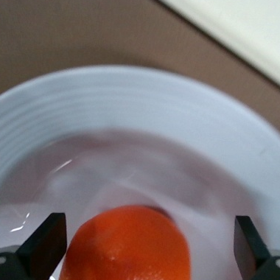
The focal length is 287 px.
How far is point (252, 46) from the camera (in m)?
0.145
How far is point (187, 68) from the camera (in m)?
0.154
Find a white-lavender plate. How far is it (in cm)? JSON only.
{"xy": [152, 101], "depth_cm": 13.9}
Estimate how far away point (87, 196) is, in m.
0.167
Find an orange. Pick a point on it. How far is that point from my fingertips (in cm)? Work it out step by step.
Where the fingertips would meet: pixel (151, 231), depth ≈ 16.4 cm
Orange: pixel (126, 252), depth ≈ 13.1 cm
Forward = object depth − fingertip depth = 13.1 − 16.4 = -3.3 cm
Right of the fingertips ≈ -0.9 cm
Down from the fingertips ≈ -0.3 cm
Total distance = √(forward² + right² + down²) = √((-3.3)² + (-0.9)² + (-0.3)²) = 3.4 cm
